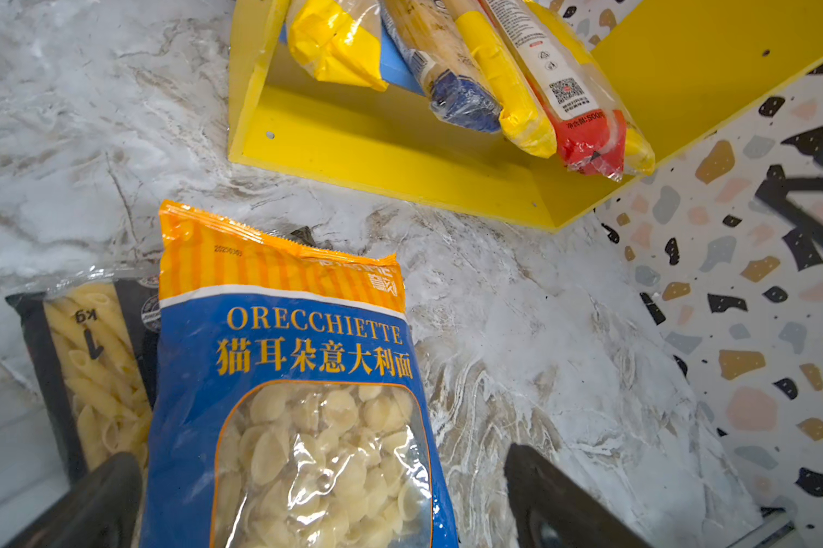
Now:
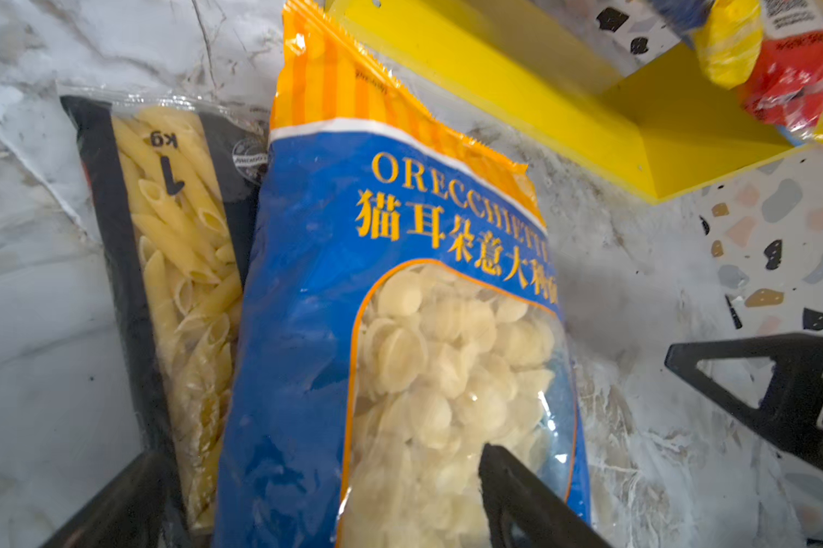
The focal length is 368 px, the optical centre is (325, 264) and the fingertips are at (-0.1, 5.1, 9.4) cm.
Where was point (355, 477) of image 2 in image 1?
out of view
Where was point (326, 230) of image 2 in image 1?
[195, 376]
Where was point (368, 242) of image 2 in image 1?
[226, 378]
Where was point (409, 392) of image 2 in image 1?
[281, 479]
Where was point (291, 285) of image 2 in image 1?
[175, 422]
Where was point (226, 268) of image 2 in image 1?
[142, 405]
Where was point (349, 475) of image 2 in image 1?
out of view
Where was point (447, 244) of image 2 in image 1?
[290, 363]
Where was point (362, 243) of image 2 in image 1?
[222, 379]
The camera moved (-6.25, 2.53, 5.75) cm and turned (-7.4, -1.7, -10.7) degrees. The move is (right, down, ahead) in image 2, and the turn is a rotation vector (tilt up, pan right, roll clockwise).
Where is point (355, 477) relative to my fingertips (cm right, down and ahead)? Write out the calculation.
In image 1: out of view, so can't triangulate
Depth by eye ≈ 11.3 cm
Right of the camera ≈ 0.9 cm
Down from the camera ≈ 6.1 cm
From the fingertips = (right, down, depth) - fingertips = (0.9, 6.1, 11.3) - (-0.1, 5.1, 9.4) = (1.0, 1.0, 1.9) cm
Between the fingers? maybe
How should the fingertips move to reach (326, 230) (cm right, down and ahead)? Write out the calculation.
In image 1: (195, 376)
Lens distortion: small
With the camera's turn undone = (195, 376) rotated by (7.4, 1.7, 10.7) degrees = (197, 301)
Disparity in x = 197 - 326 = -129 px
Pixels from centre = 197 - 325 = -128 px
Depth = (focal length · move right - pixels from centre · move ahead) / disparity = (368 · (-6.25) - (-128) · 5.75) / (-129) = (-2300 - (-736)) / (-129) = -1564 / (-129) = 12.1 cm
Right of the camera = (x - centre x) · depth / focal length = (326 - 325) · 12.1 / 368 = 0.0 cm
Down from the camera = (y - centre y) · depth / focal length = (230 - 264) · 12.1 / 368 = -1.1 cm
From the fingertips = (right, down, depth) - fingertips = (0.0, -1.1, 12.1) - (-0.1, 5.1, 9.4) = (0.1, -6.2, 2.7) cm
Between the fingers? no
